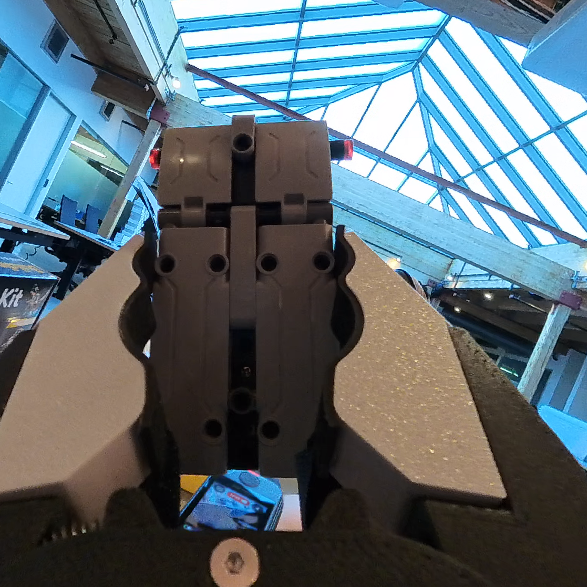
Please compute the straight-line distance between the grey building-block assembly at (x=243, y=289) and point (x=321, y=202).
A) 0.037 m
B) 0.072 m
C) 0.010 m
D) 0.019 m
A)
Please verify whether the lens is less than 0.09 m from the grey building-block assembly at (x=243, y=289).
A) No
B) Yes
A)
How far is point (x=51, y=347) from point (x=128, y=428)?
0.028 m
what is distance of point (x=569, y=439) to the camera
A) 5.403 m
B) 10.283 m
A)
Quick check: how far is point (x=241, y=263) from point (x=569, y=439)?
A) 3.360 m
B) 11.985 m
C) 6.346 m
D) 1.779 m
C)
